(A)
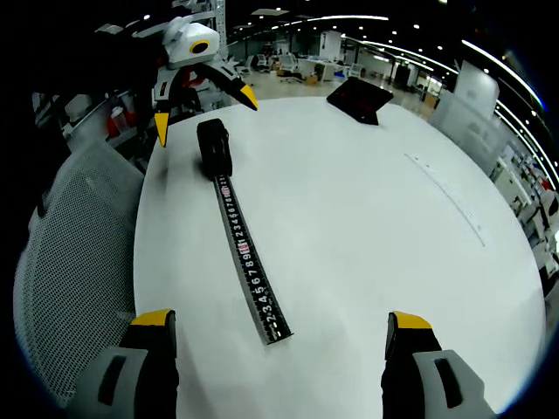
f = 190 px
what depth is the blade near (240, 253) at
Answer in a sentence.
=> That's 19.3 centimetres.
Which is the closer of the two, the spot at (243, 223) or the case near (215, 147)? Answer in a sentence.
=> The spot at (243, 223) is the nearer one.
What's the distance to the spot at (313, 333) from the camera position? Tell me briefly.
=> Roughly 15.3 centimetres.
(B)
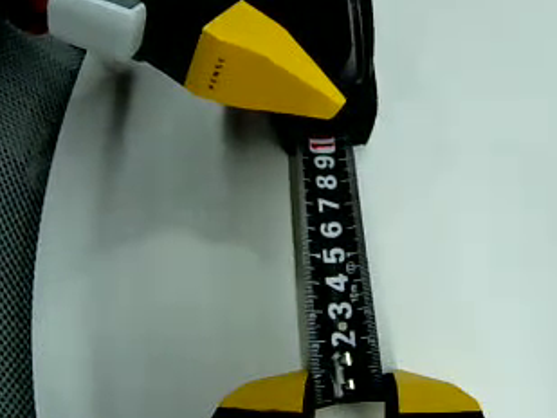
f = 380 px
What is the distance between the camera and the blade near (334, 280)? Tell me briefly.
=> Somewhere near 11.9 centimetres.
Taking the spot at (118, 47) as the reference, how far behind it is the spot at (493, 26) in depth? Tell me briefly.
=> About 6.9 centimetres further away.
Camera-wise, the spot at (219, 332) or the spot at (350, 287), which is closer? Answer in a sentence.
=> The spot at (350, 287) is closer to the camera.
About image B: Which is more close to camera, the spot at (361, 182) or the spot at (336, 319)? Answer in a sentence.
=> The spot at (336, 319) is the nearer one.
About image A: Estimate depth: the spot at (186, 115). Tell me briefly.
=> About 89.1 centimetres from the camera.
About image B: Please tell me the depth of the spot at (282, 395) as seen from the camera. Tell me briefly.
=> Looks like 9.1 centimetres.
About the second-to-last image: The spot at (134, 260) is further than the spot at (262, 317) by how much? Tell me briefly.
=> Roughly 3.7 centimetres.
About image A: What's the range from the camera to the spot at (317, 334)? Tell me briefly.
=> About 15.2 centimetres.
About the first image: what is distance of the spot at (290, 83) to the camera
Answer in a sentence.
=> The camera is 314.3 centimetres from the spot at (290, 83).
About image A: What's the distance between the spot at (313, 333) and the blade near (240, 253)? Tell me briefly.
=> Looks like 11.1 centimetres.
